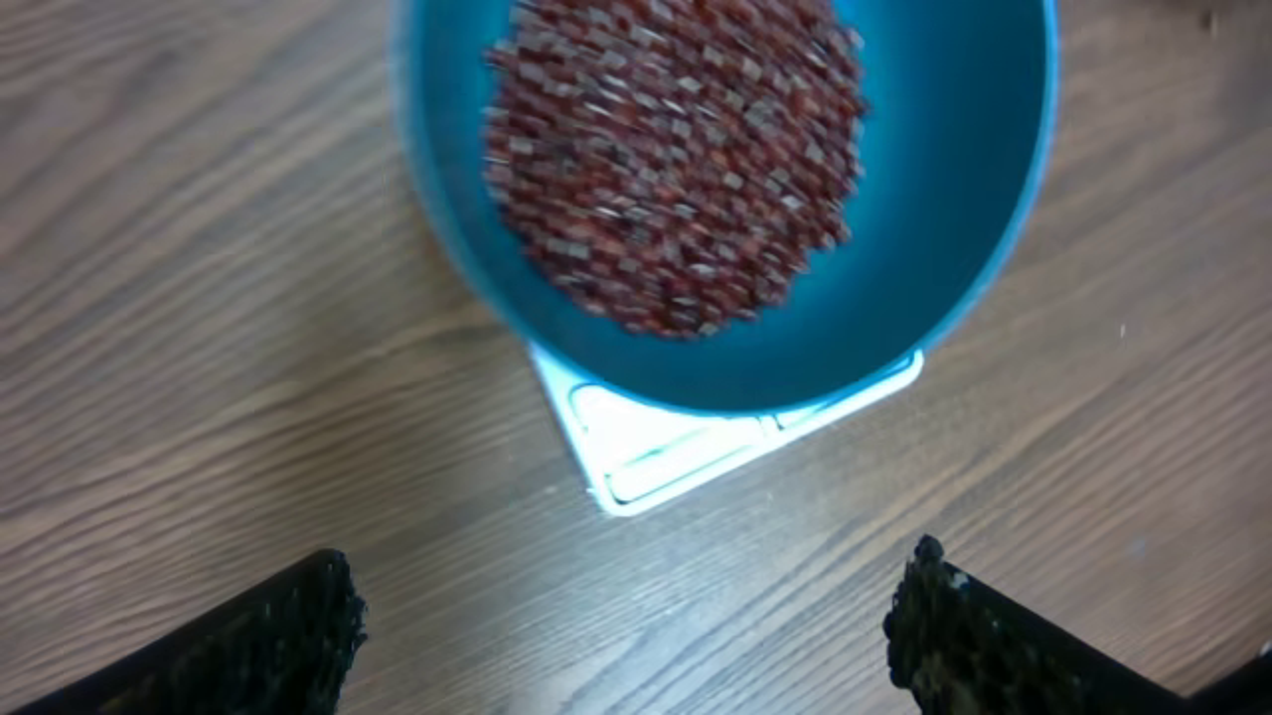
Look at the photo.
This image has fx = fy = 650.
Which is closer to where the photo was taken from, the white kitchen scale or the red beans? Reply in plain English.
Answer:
The red beans, by the look of it.
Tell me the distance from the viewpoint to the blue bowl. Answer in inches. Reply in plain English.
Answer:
It's about 7.6 inches away.
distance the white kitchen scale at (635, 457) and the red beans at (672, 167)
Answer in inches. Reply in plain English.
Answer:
It's about 4.5 inches.
